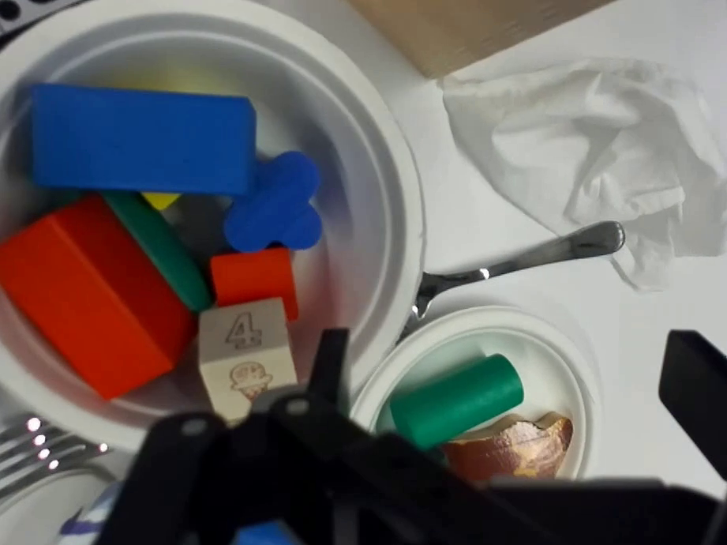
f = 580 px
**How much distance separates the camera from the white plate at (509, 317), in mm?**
It's 294 mm away.

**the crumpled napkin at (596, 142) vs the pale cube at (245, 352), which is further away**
The crumpled napkin, by depth.

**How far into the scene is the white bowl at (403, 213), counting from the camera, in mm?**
218 mm, roughly.

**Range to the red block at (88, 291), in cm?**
The red block at (88, 291) sits about 18.0 cm away.

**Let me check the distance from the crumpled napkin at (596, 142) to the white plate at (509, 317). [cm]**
Just about 9.7 cm.

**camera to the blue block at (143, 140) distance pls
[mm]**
Roughly 167 mm from the viewpoint.

